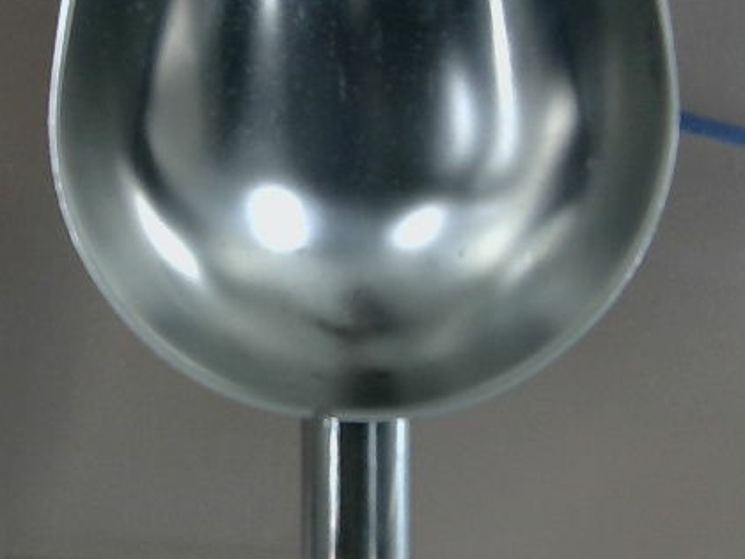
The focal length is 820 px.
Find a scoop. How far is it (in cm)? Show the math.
Pixel: (362, 100)
Edges: (64, 213), (658, 213)
Size in the image = 658 - 64 = 594 px
Physical size ≈ 9.9 cm
Depth = focal length × physical size / size in the image = 820 × 9.9 / 594 = 13.7 cm
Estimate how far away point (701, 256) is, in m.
0.465
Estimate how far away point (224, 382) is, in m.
0.126
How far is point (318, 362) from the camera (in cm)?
12.5
